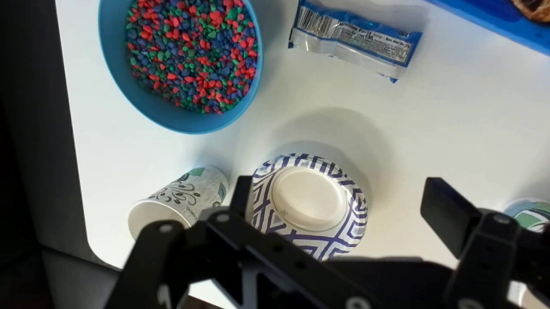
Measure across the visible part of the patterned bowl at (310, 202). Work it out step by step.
Physical size ≈ 14.3 cm
Edges: (253, 175), (364, 230)
Size in the image = √((364 − 253)² + (230 − 175)²) = 124 px
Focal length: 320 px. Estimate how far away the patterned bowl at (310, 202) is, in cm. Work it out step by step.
Distance from the camera = focal length × physical size ÷ size in the image = 320 × 14.3 ÷ 124 = 36.9 cm
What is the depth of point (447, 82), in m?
0.310
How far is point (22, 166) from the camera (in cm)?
92.6
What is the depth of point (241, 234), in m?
0.104
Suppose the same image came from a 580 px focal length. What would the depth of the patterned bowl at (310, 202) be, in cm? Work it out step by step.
Distance from the camera = focal length × physical size ÷ size in the image = 580 × 14.3 ÷ 124 = 66.9 cm
